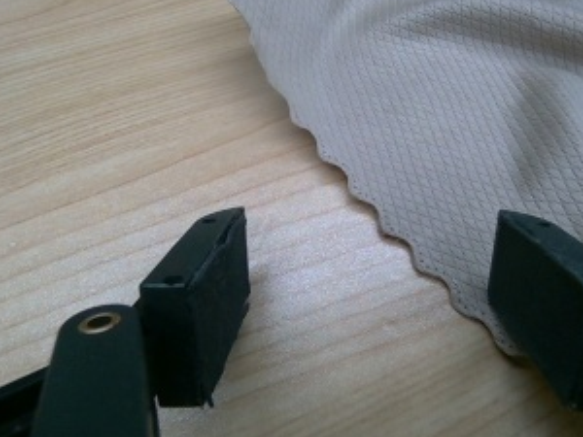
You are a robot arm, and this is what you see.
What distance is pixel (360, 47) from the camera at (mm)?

152

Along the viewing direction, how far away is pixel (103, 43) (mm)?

161

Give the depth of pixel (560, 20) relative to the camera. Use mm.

140

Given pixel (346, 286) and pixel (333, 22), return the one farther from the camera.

pixel (333, 22)

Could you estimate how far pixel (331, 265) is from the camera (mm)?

110

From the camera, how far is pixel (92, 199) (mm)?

126

